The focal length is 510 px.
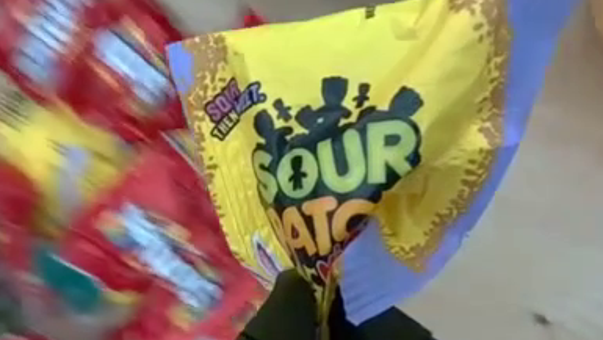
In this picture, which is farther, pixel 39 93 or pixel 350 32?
pixel 39 93

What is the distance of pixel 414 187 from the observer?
0.080 m

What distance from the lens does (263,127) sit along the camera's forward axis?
0.087m

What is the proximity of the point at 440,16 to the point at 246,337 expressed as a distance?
0.184ft

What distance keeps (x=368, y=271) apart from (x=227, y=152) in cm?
3.5

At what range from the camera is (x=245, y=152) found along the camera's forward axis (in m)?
0.092

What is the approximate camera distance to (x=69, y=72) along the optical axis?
0.760ft

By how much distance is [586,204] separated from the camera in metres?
0.209

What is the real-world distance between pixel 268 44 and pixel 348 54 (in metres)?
0.015

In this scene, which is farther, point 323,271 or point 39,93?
point 39,93

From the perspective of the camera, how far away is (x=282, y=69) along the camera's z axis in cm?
8.7

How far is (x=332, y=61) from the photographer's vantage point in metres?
0.084

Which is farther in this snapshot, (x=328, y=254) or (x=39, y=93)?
(x=39, y=93)

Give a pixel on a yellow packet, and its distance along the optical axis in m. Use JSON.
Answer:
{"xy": [356, 151], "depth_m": 0.081}

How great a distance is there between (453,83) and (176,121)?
6.56 inches

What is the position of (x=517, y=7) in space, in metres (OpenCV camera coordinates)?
(0.031, -0.024, 0.077)

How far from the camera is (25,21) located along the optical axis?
232 millimetres

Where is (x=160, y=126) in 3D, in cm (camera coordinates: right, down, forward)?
(-6.3, -1.9, 22.4)
